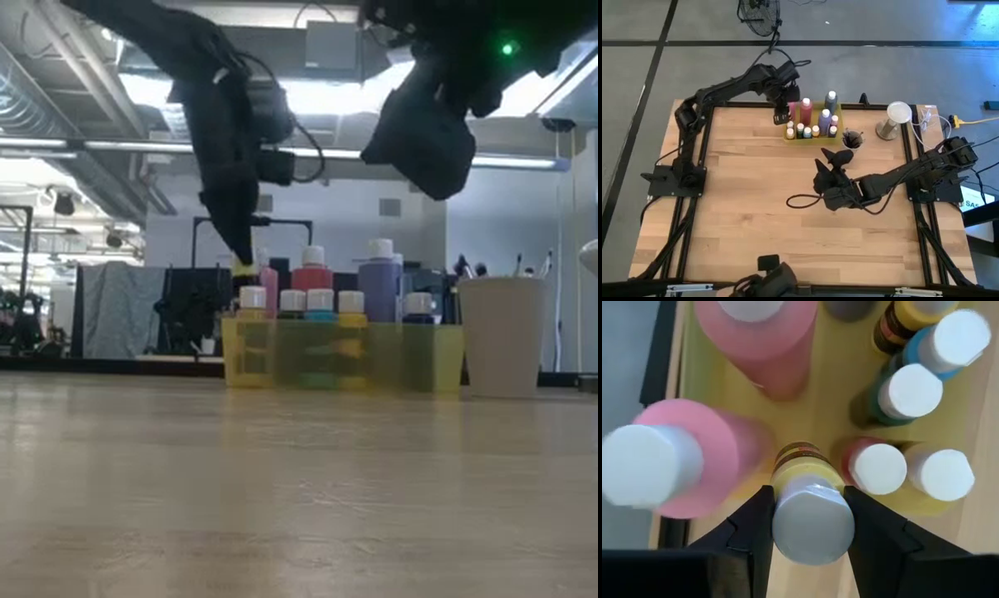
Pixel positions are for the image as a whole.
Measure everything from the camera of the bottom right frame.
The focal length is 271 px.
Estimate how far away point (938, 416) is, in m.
0.231
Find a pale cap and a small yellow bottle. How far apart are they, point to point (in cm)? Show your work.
Pale cap: at (813, 525), depth ≈ 8.5 cm
Small yellow bottle: at (803, 465), depth ≈ 10.9 cm
Gap across the image ≈ 1.8 cm
Depth gap = 10.9 − 8.5 = 2.4 cm
Straight-line distance = √(gap across the image² + depth gap²) = √(1.8² + 2.4²) = 3.0 cm
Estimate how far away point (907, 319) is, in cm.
16.0
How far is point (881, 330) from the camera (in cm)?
19.7
